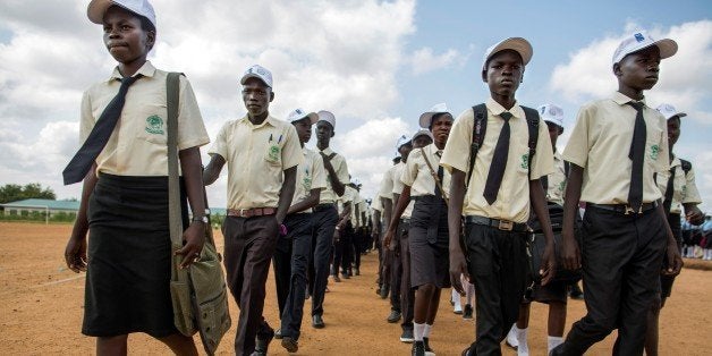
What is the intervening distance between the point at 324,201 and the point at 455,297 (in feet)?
9.21

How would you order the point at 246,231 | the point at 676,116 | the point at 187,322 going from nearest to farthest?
the point at 187,322, the point at 246,231, the point at 676,116

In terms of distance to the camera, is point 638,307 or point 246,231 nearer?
point 638,307

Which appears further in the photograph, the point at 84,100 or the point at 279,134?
the point at 279,134

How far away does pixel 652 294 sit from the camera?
11.7 feet

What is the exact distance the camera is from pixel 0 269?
444 inches

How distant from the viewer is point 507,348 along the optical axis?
600 cm

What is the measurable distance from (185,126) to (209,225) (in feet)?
2.03

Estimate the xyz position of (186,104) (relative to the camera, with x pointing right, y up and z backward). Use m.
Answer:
(-1.00, 0.43, -3.12)

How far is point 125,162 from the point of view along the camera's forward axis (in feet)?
9.61

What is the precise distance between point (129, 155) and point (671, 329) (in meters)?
7.72

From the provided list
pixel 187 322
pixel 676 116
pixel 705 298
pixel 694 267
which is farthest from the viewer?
pixel 694 267

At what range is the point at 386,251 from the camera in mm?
9500

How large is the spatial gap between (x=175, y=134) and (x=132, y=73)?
47 centimetres

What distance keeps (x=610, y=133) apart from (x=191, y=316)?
3.05 metres

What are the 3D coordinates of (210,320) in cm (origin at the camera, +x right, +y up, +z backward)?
(-84, -82, -304)

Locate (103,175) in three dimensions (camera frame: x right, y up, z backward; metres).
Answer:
(-1.42, 0.02, -2.96)

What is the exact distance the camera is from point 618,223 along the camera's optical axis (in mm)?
3588

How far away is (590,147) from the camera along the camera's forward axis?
3.86 meters

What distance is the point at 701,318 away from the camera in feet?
28.7

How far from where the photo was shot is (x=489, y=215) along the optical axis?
11.5 ft

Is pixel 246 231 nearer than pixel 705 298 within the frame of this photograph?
Yes

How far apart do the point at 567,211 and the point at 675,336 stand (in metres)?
4.61
